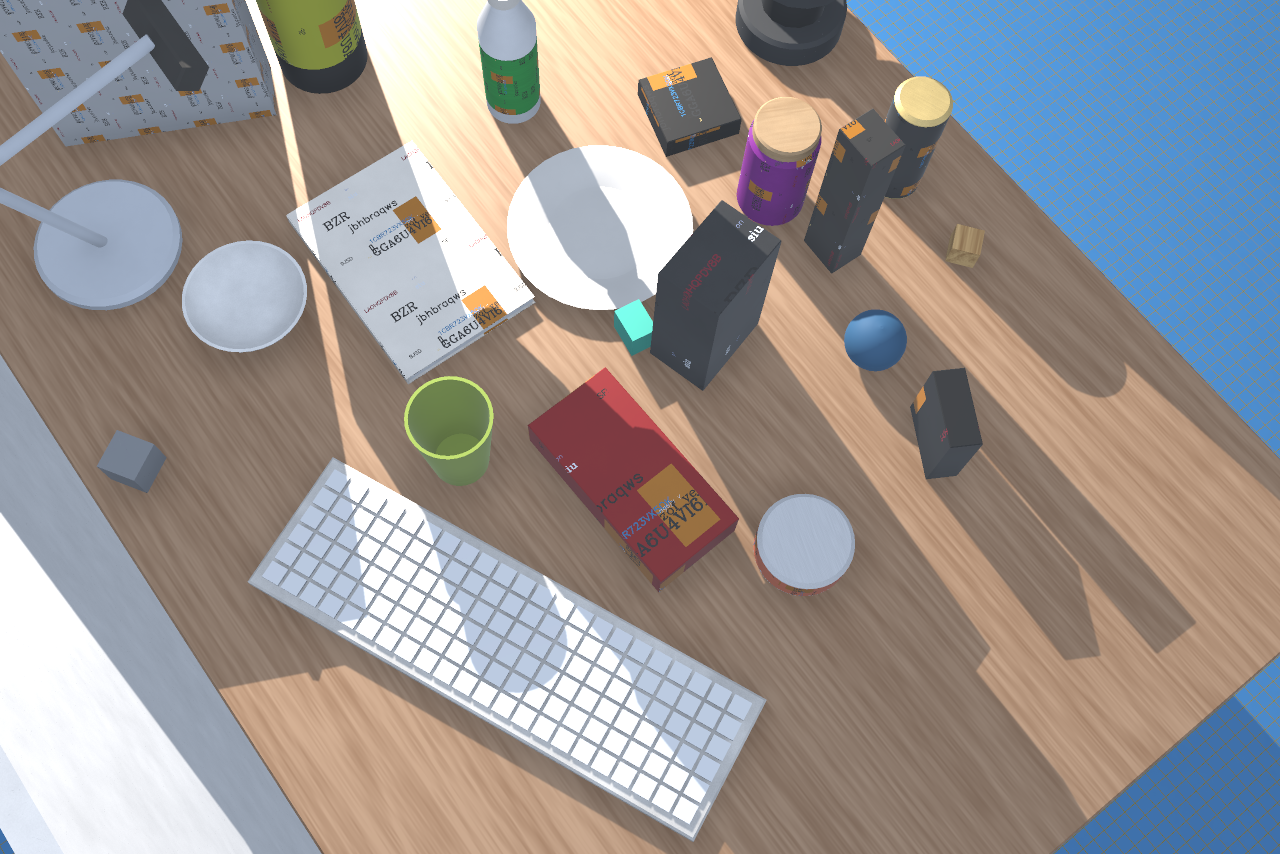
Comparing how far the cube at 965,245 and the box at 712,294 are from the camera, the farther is the cube.
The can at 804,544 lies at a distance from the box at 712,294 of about 0.233 m.
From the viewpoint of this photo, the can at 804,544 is 1.121 m away.
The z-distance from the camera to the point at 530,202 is 1.253 m.
